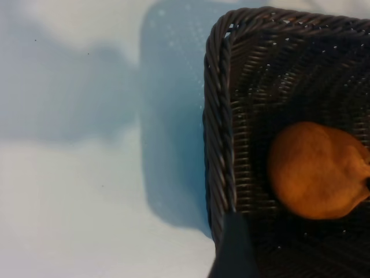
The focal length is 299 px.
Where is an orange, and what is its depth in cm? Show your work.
Location: (316, 170)
Edges: (318, 124), (318, 219)
Size in pixels = 219 − 124 = 95 px
Actual size ≈ 7.8 cm
Depth = focal length × actual size ÷ size in pixels = 299 × 7.8 ÷ 95 = 24.5 cm
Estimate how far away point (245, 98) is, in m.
0.29
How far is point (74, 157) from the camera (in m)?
0.25
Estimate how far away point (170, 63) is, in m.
0.29
